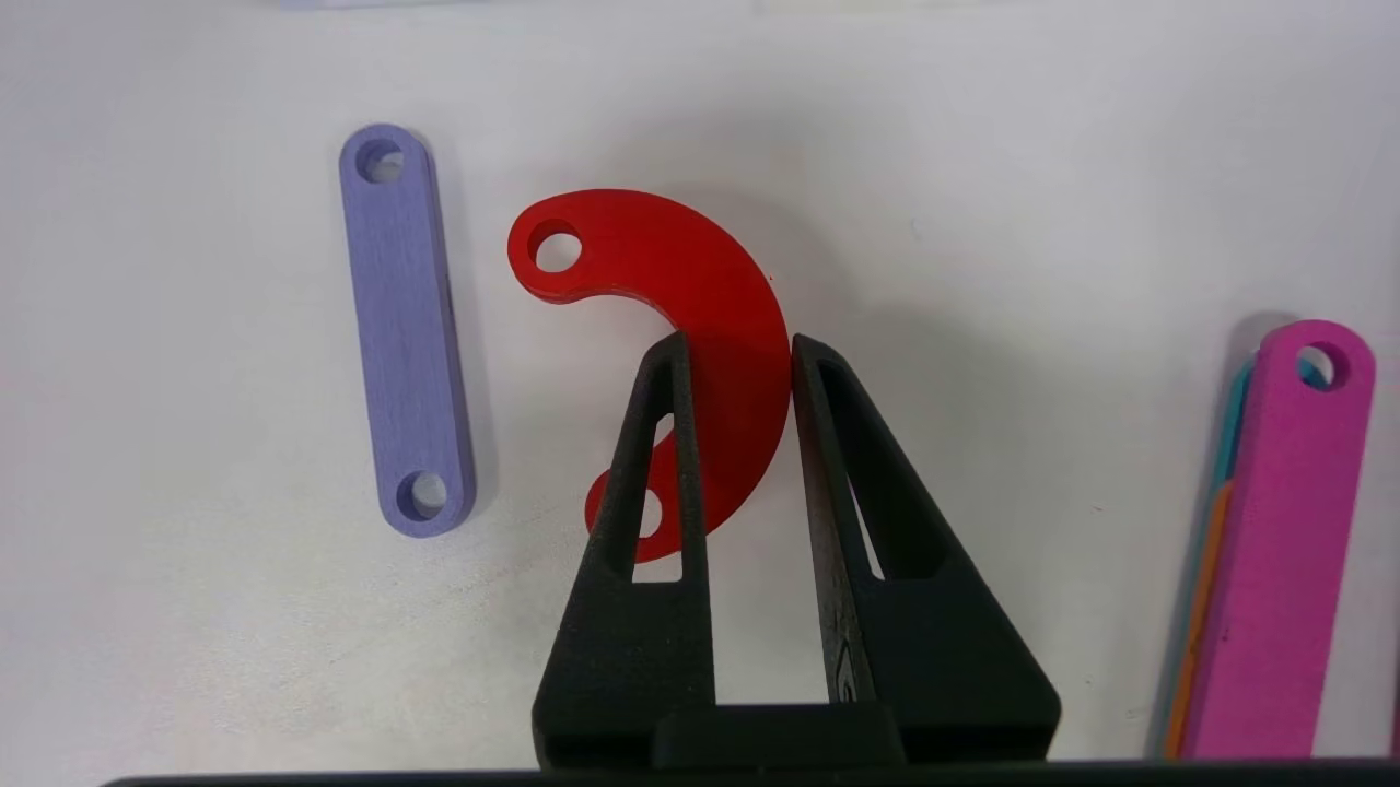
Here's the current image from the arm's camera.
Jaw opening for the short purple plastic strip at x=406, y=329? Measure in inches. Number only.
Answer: 0.8
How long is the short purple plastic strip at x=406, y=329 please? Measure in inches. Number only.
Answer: 3.4
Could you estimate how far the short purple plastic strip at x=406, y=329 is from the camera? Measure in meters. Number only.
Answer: 0.144
